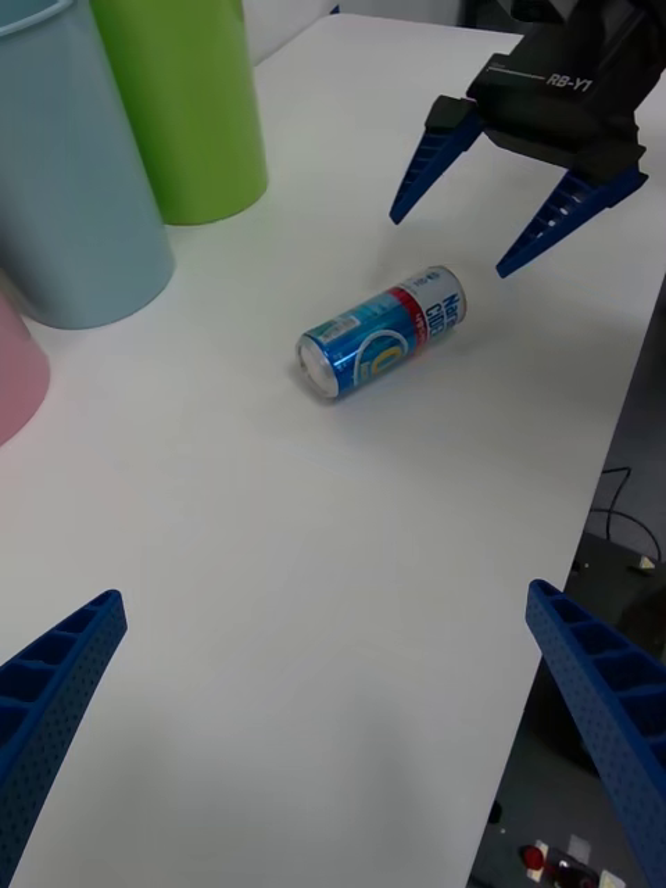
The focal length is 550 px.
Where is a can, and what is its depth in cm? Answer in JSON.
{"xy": [350, 350], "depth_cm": 39.2}
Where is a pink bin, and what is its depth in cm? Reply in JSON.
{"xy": [24, 371], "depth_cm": 41.2}
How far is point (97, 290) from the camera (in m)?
0.46
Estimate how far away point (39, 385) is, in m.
0.43
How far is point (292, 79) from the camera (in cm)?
74.6
